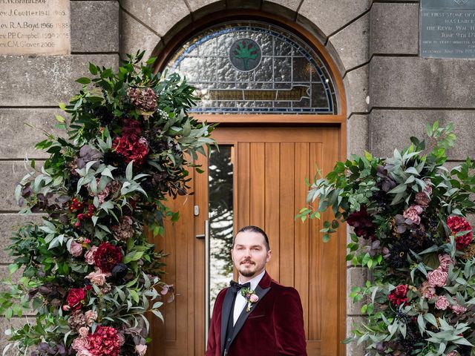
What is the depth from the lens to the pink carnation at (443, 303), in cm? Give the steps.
Edge pixels: (434, 303), (449, 303)
Physical size across the view ≈ 9.2 cm
Size in pixels = 449 - 434 = 15 px
Focal length ≈ 580 px
Distance = focal length · physical size / size in pixels = 580 · 9.2 / 15 = 355.7 cm
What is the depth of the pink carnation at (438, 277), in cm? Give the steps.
Edge pixels: (426, 277), (447, 277)
Physical size across the view ≈ 12.9 cm
Size in pixels = 447 - 426 = 21 px
Distance = focal length · physical size / size in pixels = 580 · 12.9 / 21 = 356.3 cm
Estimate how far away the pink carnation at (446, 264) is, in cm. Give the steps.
Edge pixels: (445, 254), (445, 271)
Physical size across the view ≈ 11.0 cm
Size in pixels = 271 - 254 = 17 px
Distance = focal length · physical size / size in pixels = 580 · 11.0 / 17 = 375.3 cm
